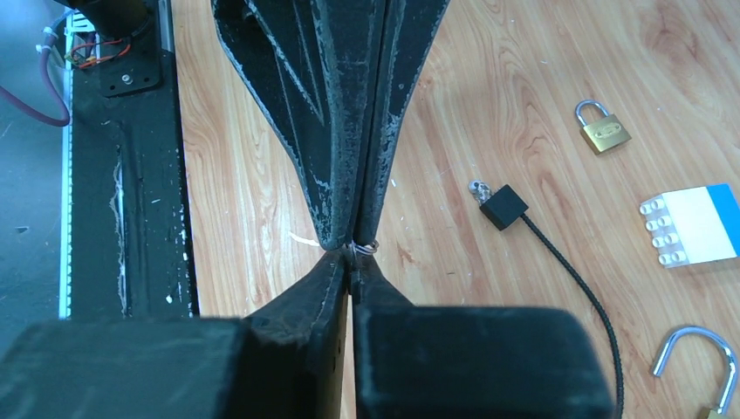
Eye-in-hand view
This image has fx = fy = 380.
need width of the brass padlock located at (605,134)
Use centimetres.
approximately 3.9 centimetres
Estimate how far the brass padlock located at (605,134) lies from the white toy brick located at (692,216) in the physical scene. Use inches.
approximately 4.1 inches
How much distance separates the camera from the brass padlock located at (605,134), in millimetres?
approximately 372 millimetres
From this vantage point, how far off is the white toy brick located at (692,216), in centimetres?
approximately 32.2 centimetres
